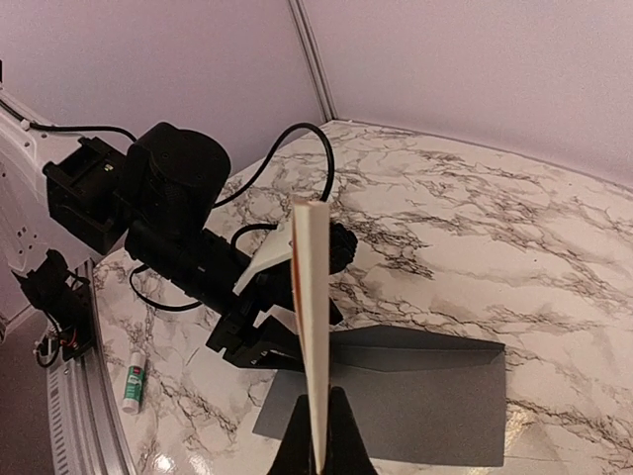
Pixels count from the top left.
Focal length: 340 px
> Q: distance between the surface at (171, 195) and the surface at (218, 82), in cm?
Around 62.9 centimeters.
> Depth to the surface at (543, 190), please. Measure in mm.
Depth: 415 millimeters.
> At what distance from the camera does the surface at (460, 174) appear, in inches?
Its depth is about 20.1 inches.
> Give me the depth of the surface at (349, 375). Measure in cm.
Depth: 30.2 centimeters.
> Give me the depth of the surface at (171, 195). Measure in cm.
The surface at (171, 195) sits about 20.8 centimeters away.
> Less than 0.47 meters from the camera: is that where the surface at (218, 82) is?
nope
